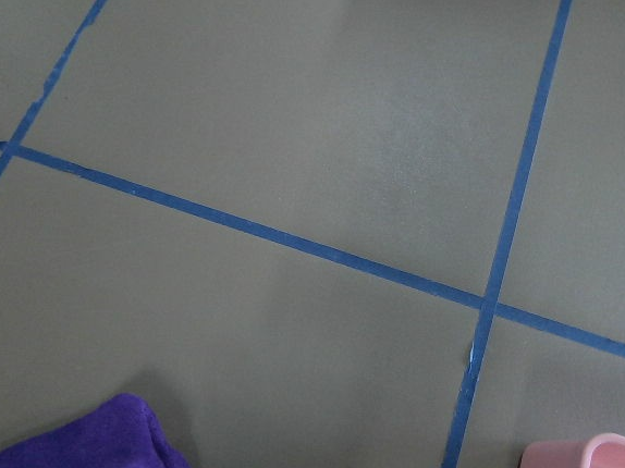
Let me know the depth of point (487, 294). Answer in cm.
37.3 centimetres
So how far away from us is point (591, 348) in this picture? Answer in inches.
14.1 inches
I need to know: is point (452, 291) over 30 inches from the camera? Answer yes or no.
No
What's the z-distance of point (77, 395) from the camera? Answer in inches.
14.1 inches
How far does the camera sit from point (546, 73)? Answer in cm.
43.3 centimetres
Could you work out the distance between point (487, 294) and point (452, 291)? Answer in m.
0.026 metres
